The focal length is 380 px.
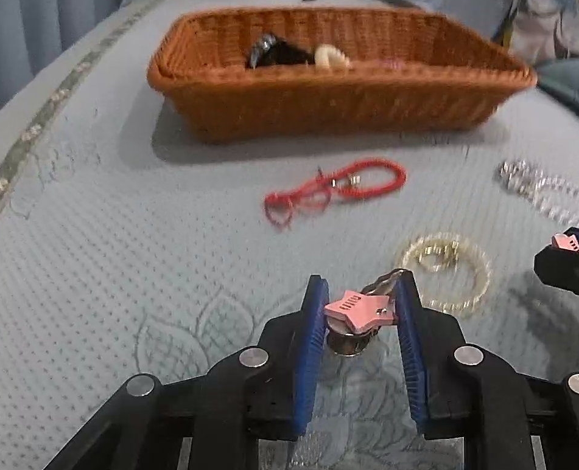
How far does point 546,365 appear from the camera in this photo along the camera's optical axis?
0.446ft

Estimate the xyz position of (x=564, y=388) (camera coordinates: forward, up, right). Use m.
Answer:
(0.058, -0.035, 0.055)

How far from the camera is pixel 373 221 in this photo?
20.4cm

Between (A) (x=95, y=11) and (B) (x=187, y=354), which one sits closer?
(B) (x=187, y=354)

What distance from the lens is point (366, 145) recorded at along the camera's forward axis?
0.846 feet

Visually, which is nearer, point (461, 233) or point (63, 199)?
point (461, 233)

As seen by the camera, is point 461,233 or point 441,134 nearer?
point 461,233

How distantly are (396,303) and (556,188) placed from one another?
0.208 meters

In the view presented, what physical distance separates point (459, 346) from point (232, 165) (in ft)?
0.636

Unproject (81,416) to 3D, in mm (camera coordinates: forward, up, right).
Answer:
(128, -77, -91)

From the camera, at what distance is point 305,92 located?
0.219 metres

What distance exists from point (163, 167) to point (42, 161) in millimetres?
122

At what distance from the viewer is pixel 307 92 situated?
0.219 metres

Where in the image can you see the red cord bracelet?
[338,186]

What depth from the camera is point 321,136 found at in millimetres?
266

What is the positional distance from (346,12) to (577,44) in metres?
0.356

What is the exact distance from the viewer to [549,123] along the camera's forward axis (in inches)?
12.54

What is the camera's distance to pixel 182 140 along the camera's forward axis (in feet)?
0.867

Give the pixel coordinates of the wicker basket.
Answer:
(338, 95)
